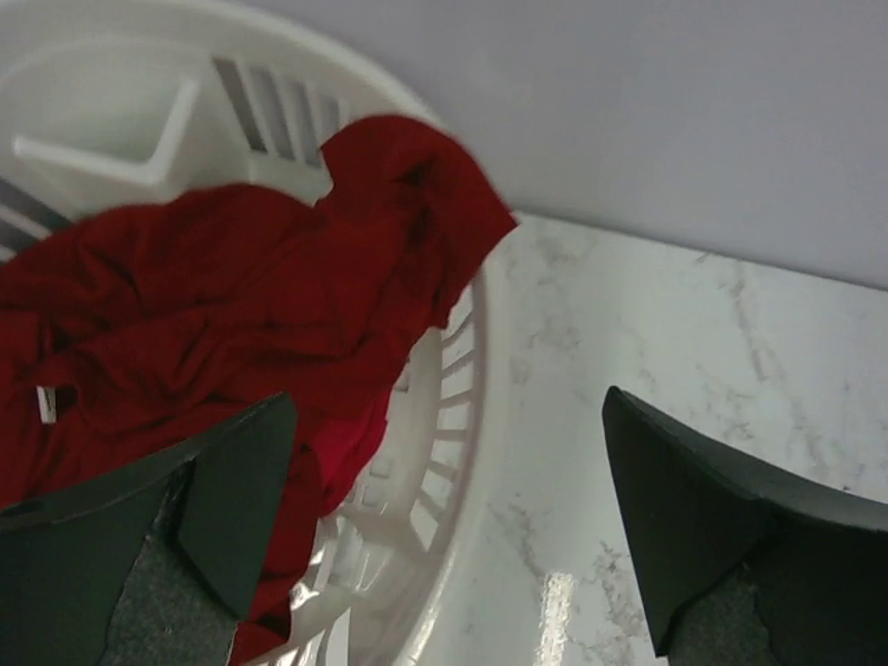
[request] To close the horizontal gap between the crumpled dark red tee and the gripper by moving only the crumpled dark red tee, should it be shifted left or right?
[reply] right
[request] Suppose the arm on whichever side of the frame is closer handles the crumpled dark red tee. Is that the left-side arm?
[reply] yes
